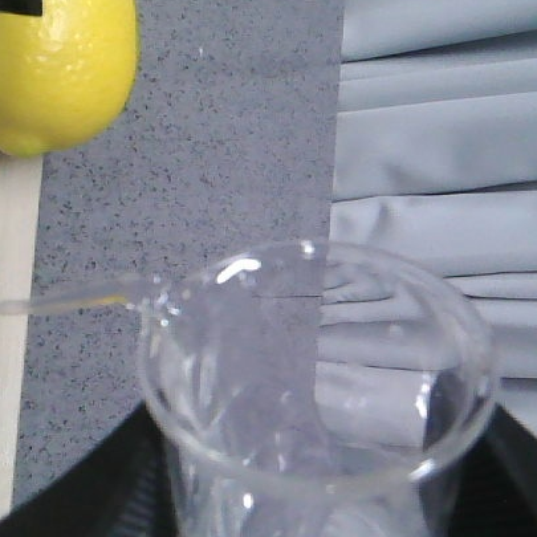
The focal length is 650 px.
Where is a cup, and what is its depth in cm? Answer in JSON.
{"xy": [320, 381], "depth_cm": 13.0}
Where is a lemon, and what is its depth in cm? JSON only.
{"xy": [43, 82], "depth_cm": 21.5}
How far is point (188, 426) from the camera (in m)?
0.101
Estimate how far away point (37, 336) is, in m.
0.304
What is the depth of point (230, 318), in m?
0.102
